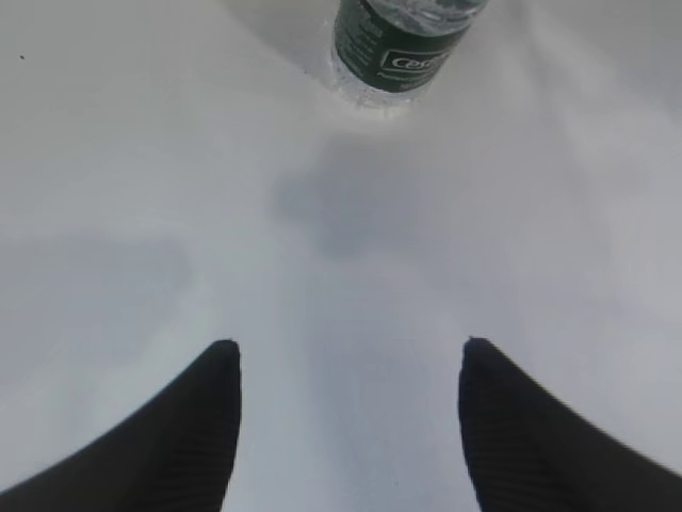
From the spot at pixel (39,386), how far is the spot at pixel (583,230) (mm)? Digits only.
263

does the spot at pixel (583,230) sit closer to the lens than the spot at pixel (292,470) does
No.

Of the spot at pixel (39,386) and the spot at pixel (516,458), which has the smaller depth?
spot at pixel (516,458)

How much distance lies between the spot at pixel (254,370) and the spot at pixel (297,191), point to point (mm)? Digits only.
84

